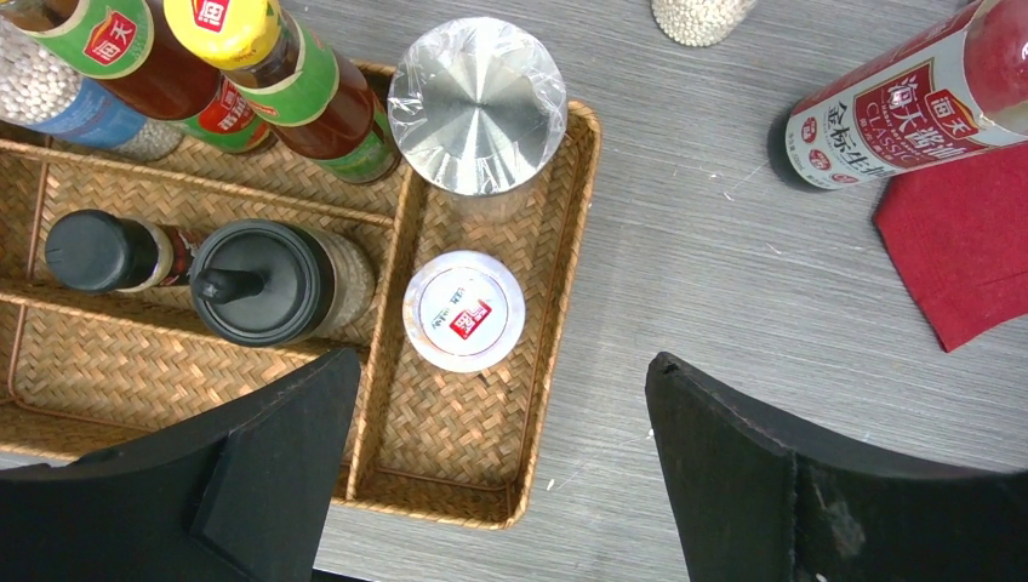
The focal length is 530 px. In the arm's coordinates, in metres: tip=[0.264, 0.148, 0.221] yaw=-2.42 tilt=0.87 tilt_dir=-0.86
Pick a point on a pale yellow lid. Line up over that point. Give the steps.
Pale yellow lid: at (226, 29)
Going straight down, the gripper lands at: (498, 332)
Gap right in the image: about -0.084 m
Gap up in the image: about 0.102 m
Image right, in the arm's axes = (cos(yaw), sin(yaw)) = (cos(-2.42), sin(-2.42)) = (-0.751, -0.661)
Image up, in the arm's axes = (-sin(yaw), cos(yaw)) = (0.661, -0.751)
Move = gap right * image right + gap up * image up = -0.084 * (-0.751, -0.661) + 0.102 * (0.661, -0.751) = (0.131, -0.021) m
Goal = tip + move = (0.264, 0.148) + (0.131, -0.021) = (0.395, 0.127) m
Distance to move = sqrt(0.131^2 + (-0.021)^2) = 0.133 m
Lined up to begin with (within 0.02 m)? 0.133 >= 0.02, so no
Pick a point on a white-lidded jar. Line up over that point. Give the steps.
White-lidded jar: at (462, 300)
Going straight down, the gripper lands at: (498, 332)
Gap right in the image: about -0.017 m
Gap up in the image: about 0.017 m
Image right, in the arm's axes = (cos(yaw), sin(yaw)) = (cos(-2.42), sin(-2.42)) = (-0.751, -0.661)
Image up, in the arm's axes = (-sin(yaw), cos(yaw)) = (0.661, -0.751)
Move = gap right * image right + gap up * image up = -0.017 * (-0.751, -0.661) + 0.017 * (0.661, -0.751) = (0.024, -0.002) m
Goal = tip + move = (0.264, 0.148) + (0.024, -0.002) = (0.288, 0.146) m
Distance to move = sqrt(0.024^2 + (-0.002)^2) = 0.024 m
Lined up to begin with (within 0.02 m)? 0.024 >= 0.02, so no
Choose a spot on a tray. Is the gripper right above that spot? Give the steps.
Tray: at (115, 364)
Going straight down, the gripper lands at: (498, 332)
Gap right in the image: about -0.261 m
Gap up in the image: about -0.027 m
Image right, in the arm's axes = (cos(yaw), sin(yaw)) = (cos(-2.42), sin(-2.42)) = (-0.751, -0.661)
Image up, in the arm's axes = (-sin(yaw), cos(yaw)) = (0.661, -0.751)
Move = gap right * image right + gap up * image up = -0.261 * (-0.751, -0.661) + (-0.027) * (0.661, -0.751) = (0.178, 0.193) m
Goal = tip + move = (0.264, 0.148) + (0.178, 0.193) = (0.442, 0.341) m
Distance to move = sqrt(0.178^2 + 0.193^2) = 0.263 m
Lined up (within 0.02 m)? 0.263 >= 0.02, so no
